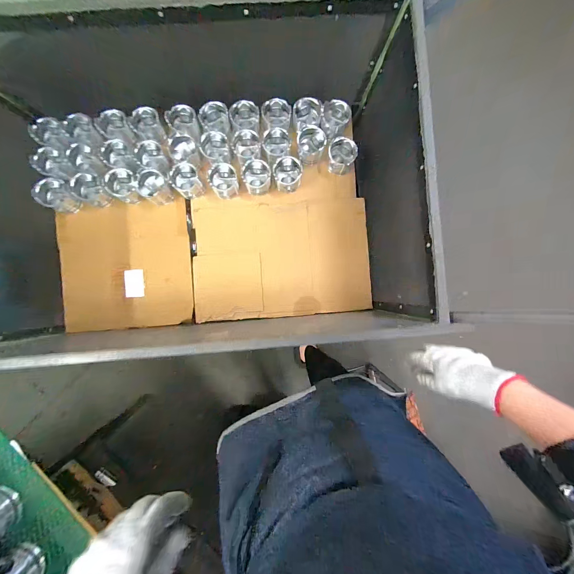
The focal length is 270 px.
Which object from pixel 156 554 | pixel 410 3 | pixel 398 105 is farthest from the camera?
pixel 398 105

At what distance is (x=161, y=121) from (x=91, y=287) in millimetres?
599

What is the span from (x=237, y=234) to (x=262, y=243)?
0.309ft

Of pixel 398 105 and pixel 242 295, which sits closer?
pixel 398 105

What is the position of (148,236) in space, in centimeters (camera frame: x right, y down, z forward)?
(-46.8, -17.0, 89.8)

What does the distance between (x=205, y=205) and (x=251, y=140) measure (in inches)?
10.11

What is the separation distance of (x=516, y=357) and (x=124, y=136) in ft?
3.91

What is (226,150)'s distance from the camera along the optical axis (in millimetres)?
859

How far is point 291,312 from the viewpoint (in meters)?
0.91

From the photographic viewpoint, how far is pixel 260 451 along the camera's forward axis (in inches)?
19.28

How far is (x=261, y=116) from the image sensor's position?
2.786ft

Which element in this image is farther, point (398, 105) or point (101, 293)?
point (101, 293)

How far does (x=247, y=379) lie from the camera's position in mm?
1189

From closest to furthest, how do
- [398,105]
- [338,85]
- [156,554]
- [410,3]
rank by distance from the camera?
[156,554] → [410,3] → [398,105] → [338,85]

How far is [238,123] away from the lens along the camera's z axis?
86.3 centimetres

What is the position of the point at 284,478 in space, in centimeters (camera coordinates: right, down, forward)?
(-0.3, 25.0, 34.8)

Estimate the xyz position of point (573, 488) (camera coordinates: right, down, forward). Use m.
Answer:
(0.290, 0.203, 0.270)

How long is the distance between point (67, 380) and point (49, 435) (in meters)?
0.22

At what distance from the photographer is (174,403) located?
116.1 cm

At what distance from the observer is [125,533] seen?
26.4cm

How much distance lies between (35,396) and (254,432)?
3.511 feet

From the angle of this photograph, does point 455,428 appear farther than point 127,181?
No

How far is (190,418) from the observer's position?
1.15 meters
